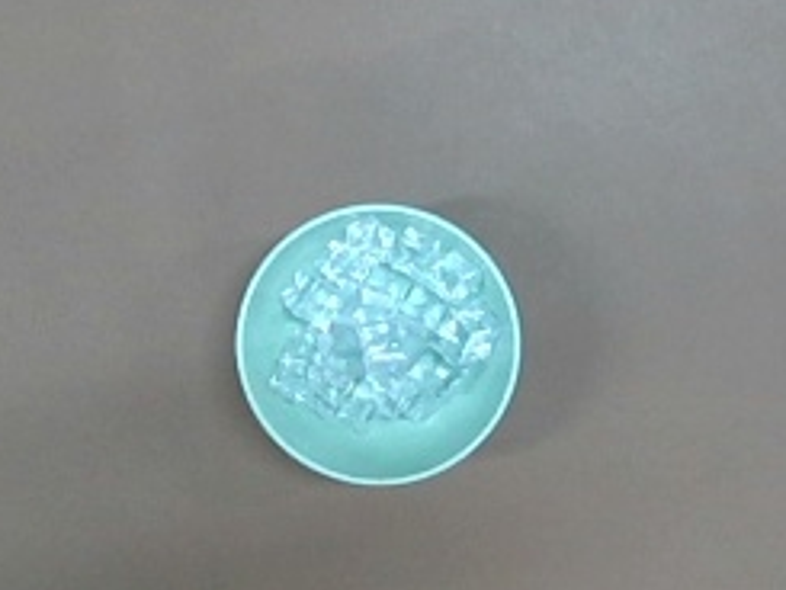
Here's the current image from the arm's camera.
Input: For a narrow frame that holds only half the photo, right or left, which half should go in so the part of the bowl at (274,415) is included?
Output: left
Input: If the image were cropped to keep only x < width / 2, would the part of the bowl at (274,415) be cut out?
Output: no
